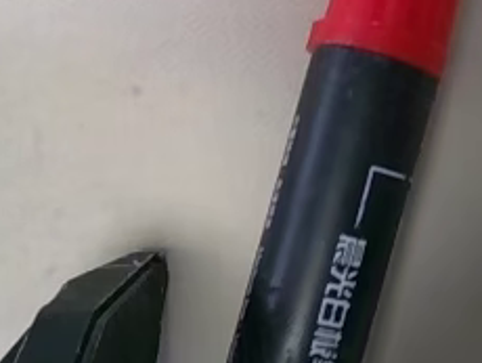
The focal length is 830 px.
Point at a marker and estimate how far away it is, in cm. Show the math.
Position in the image: (380, 38)
Opposite edges: (259, 251), (382, 285)
Span in pixels = √((382 - 259)² + (285 - 251)²) = 128 px
True span ≈ 1.8 cm
Distance = focal length × true span / span in pixels = 830 × 1.8 / 128 = 11.7 cm
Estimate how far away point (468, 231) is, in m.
0.129
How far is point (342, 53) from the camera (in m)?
0.113
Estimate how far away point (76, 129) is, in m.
0.122
